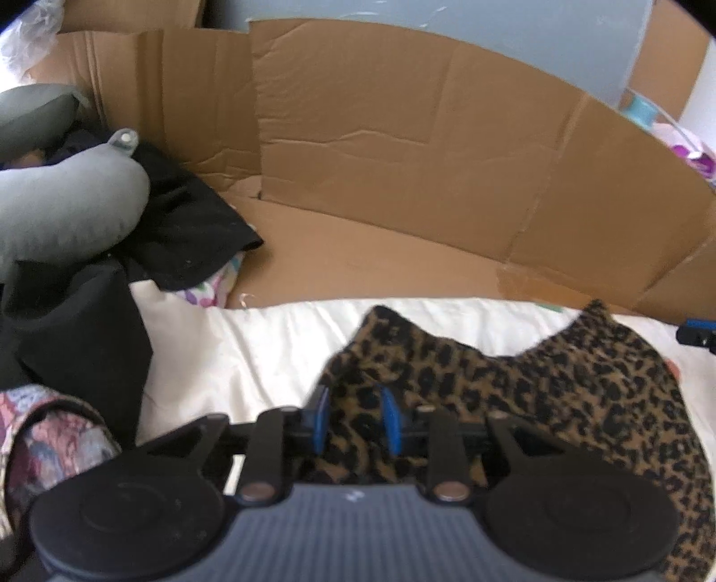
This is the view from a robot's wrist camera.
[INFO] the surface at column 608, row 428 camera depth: 212 mm
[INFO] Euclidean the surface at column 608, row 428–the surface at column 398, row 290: 245 mm
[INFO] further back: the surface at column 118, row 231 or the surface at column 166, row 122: the surface at column 166, row 122
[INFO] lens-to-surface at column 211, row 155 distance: 336 mm
